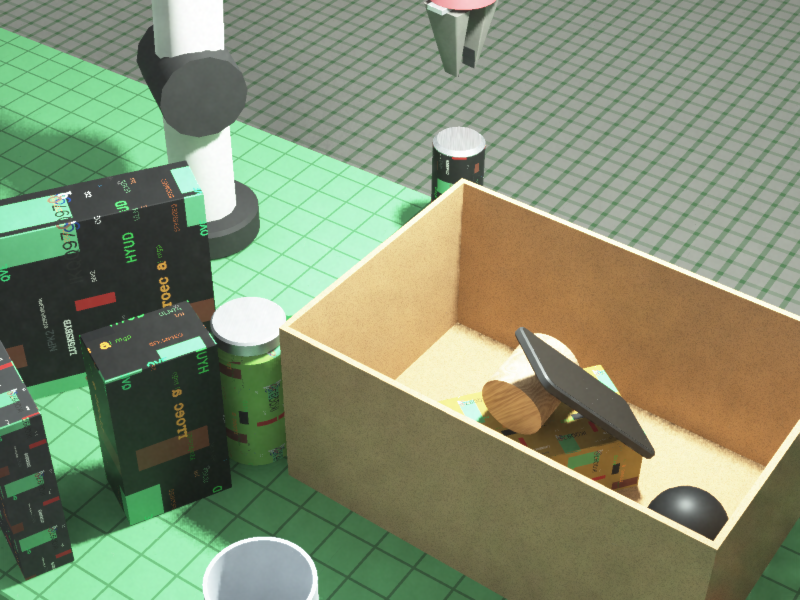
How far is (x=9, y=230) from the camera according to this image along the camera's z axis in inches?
44.44

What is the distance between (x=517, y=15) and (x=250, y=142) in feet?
6.078

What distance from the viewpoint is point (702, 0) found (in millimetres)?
3364

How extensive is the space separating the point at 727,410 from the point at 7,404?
60.4cm

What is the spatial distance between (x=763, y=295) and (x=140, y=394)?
5.476 feet

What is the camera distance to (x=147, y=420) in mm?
1061

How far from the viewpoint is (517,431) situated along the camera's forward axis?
43.92 inches

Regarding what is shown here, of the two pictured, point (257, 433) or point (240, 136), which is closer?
point (257, 433)

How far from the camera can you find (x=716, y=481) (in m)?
1.163

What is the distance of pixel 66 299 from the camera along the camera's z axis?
1184mm

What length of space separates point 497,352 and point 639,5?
2253mm

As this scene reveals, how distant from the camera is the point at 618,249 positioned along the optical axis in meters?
1.148

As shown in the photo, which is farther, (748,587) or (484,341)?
(484,341)

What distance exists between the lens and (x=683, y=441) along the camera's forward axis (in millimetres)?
1200

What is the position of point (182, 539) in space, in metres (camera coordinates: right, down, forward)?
(-0.181, 0.199, 1.112)

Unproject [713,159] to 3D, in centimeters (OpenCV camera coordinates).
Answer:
(65.9, -29.5, 280.9)

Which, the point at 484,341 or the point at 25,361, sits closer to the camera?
the point at 25,361
